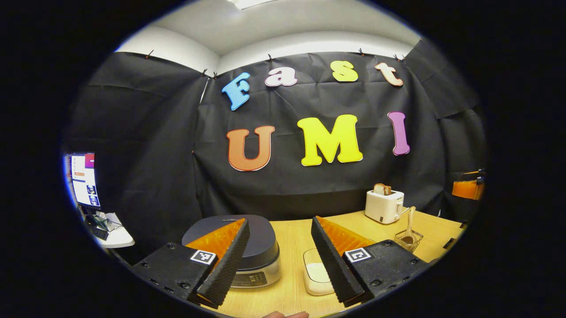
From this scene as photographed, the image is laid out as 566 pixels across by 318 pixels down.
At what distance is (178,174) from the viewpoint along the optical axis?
70.0 centimetres

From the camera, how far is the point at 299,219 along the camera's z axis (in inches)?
27.91

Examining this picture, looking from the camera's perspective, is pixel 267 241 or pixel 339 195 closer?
pixel 267 241

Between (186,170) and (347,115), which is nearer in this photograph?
(347,115)

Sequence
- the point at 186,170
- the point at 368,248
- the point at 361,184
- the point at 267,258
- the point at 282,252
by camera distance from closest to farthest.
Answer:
the point at 368,248, the point at 267,258, the point at 282,252, the point at 361,184, the point at 186,170

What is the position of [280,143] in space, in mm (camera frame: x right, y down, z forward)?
(-11, -105, 764)

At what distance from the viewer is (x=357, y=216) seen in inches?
24.44

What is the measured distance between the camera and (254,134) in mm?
802

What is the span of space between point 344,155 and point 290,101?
465 mm

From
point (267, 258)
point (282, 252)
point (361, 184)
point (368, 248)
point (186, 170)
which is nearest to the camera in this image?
point (368, 248)

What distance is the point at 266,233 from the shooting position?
0.853 ft

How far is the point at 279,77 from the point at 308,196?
2.856 ft

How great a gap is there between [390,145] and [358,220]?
474mm

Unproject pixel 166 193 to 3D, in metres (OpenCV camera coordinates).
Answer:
(-0.691, 0.221, 0.602)

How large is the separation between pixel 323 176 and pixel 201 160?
2.449 feet

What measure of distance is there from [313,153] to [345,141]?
0.184m

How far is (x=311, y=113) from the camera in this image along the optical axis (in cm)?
72.5

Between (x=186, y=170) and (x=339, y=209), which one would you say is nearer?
(x=339, y=209)

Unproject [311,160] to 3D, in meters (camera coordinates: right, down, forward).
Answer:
(0.153, 0.002, 0.709)

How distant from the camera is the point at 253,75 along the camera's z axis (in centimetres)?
85.1

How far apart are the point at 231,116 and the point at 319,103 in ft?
1.892

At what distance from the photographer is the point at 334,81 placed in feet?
2.282

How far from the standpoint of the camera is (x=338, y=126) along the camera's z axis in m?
0.674
